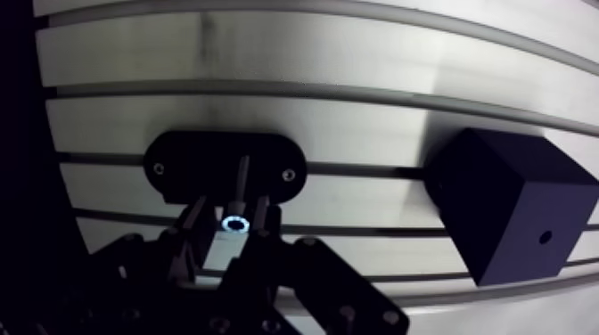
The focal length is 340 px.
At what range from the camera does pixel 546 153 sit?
0.176 metres

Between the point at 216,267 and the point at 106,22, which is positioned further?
the point at 216,267

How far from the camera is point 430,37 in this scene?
17.5 cm

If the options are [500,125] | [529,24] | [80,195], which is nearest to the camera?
[529,24]

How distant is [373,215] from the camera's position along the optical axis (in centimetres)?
23.5

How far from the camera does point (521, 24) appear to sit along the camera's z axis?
16.6 cm

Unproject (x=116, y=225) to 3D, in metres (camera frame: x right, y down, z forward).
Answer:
(-0.141, 0.039, 0.241)

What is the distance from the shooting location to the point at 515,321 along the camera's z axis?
30.0 centimetres

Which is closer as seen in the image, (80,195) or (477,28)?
(477,28)

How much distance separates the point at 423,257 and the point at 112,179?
24.6 cm

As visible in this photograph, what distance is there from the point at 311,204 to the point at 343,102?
0.239 ft

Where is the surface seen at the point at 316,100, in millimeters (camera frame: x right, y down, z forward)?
(12, -45, 196)

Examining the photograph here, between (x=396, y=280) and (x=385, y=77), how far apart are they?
0.563 ft

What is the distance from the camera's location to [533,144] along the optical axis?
0.613 feet

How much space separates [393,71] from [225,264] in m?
0.186

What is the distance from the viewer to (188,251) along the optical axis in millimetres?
132

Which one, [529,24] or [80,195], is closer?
[529,24]

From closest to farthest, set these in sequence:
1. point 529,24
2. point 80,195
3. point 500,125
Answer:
point 529,24, point 500,125, point 80,195

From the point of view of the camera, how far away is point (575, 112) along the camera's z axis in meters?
0.194

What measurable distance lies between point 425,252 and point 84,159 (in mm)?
273

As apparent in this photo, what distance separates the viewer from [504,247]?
0.162 meters

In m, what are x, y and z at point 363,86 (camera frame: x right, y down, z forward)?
(0.039, -0.052, 0.191)

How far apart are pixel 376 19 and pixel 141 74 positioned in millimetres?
141
